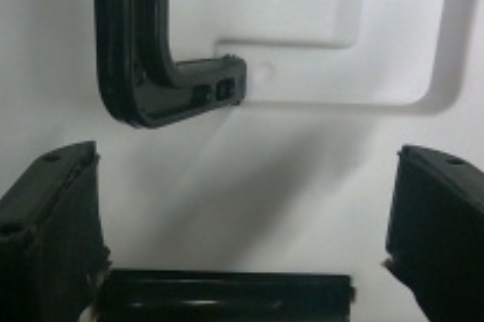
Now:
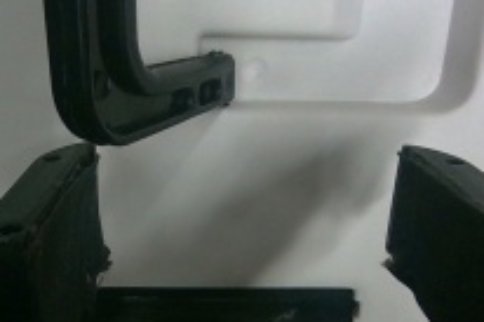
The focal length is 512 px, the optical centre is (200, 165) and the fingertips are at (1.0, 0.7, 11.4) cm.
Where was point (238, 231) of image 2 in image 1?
[244, 218]
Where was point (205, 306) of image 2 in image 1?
[213, 288]
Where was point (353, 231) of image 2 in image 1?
[350, 221]
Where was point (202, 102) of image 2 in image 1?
[218, 98]
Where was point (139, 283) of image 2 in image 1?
[152, 266]
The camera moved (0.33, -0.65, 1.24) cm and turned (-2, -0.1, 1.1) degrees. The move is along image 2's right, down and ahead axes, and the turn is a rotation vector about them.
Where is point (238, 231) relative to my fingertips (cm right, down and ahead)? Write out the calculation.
In image 1: (244, 218)
Lens distortion: small
Corrected for the turn = (244, 218) rotated by (2, 0.1, -1.1) degrees = (246, 199)
Disparity in y = 199 - 231 = -32 px
Pixels from centre = 199 - 165 = 34 px
Depth = (focal length * move down - pixels from centre * move ahead) / disparity = (512 * (-0.65) - 34 * 1.24) / (-32) = (-332.8 - 42.16) / (-32) = -374.96 / (-32) = 11.7 cm
Right of the camera = (x - centre x) * depth / focal length = (238 - 200) * 11.7 / 512 = 0.9 cm
Down from the camera = (y - centre y) * depth / focal length = (231 - 165) * 11.7 / 512 = 1.5 cm
Offset = (right, down, depth) - fingertips = (0.9, 1.5, 11.7) - (1.0, 0.7, 11.4) = (-0.1, 0.8, 0.3) cm
Between the fingers? yes
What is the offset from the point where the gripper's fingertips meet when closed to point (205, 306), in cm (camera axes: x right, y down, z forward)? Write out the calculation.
In image 1: (213, 288)
Lens distortion: small
Corrected for the turn = (213, 288) rotated by (2, 0.1, -1.1) degrees = (216, 269)
Disparity in y = 269 - 306 = -37 px
Pixels from centre = 269 - 165 = 104 px
Depth = (focal length * move down - pixels from centre * move ahead) / disparity = (512 * (-0.65) - 104 * 1.24) / (-37) = (-332.8 - 128.96) / (-37) = -461.76 / (-37) = 12.5 cm
Right of the camera = (x - centre x) * depth / focal length = (205 - 200) * 12.5 / 512 = 0.1 cm
Down from the camera = (y - centre y) * depth / focal length = (306 - 165) * 12.5 / 512 = 3.4 cm
Offset = (right, down, depth) - fingertips = (0.1, 3.4, 12.5) - (1.0, 0.7, 11.4) = (-0.9, 2.7, 1.1) cm
Between the fingers? no
